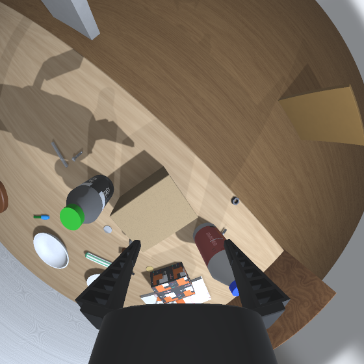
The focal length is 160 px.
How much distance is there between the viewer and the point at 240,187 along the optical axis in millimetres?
1144

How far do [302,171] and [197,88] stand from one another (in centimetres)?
123.5

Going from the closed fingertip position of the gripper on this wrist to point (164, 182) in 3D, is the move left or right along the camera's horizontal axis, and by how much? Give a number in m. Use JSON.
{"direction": "left", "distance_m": 0.025}

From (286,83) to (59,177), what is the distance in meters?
1.651

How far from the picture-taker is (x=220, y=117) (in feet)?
3.268

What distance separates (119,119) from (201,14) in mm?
1333

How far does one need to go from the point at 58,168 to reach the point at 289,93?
5.374 ft

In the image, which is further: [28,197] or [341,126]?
[341,126]

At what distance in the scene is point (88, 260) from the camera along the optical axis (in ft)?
1.031

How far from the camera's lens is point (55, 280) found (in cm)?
30.8

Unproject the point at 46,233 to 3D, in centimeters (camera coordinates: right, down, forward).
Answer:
(-30.0, 11.4, 25.4)

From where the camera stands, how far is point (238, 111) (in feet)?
3.317

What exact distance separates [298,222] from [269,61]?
164.3cm

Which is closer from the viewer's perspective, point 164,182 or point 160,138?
point 164,182

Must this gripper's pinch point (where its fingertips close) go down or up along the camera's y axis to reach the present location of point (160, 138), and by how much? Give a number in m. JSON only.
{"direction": "up", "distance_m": 0.130}

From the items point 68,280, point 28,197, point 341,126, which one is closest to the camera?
point 28,197

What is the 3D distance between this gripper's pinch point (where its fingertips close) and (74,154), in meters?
0.273

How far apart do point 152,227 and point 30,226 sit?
1.118 feet

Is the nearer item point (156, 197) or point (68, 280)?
point (156, 197)

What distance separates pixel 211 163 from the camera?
1.056 meters

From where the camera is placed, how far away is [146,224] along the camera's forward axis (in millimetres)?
226

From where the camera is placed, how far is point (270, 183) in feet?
3.936

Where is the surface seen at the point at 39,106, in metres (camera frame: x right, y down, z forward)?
(-0.300, -0.160, 0.218)

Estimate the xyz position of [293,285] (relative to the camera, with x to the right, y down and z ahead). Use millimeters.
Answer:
(379, 352, 372)

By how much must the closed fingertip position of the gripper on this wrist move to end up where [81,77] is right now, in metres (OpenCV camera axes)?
(-0.199, -0.255, 0.108)

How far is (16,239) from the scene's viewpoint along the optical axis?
25.8 centimetres

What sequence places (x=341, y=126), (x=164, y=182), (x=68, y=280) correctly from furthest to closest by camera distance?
(x=341, y=126) → (x=68, y=280) → (x=164, y=182)
